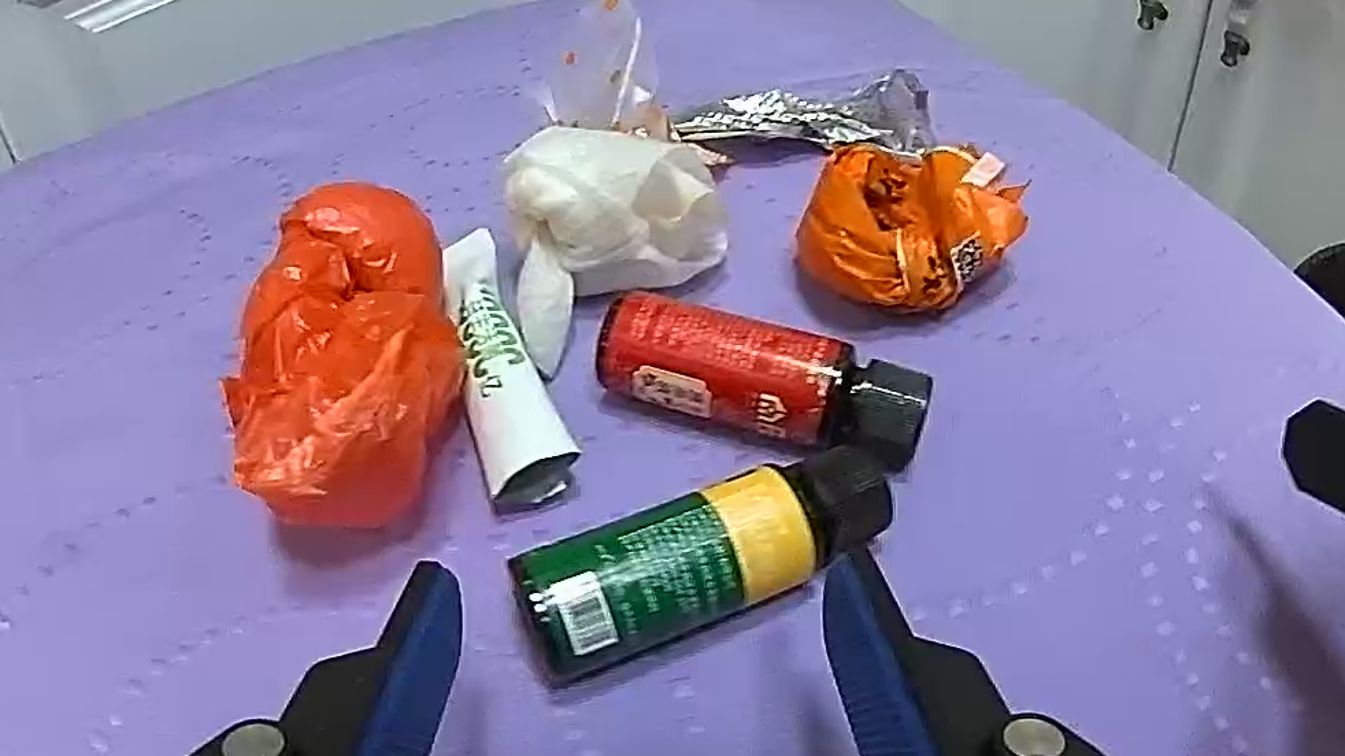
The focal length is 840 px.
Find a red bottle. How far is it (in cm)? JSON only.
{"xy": [700, 362], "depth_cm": 17.5}
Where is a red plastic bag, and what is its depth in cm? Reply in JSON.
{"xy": [351, 349], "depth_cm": 15.5}
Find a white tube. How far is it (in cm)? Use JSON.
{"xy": [526, 448], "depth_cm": 16.5}
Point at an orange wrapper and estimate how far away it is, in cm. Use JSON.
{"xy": [890, 233], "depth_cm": 19.3}
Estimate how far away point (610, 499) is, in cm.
17.4
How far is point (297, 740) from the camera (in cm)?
7.8
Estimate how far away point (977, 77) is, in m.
0.315
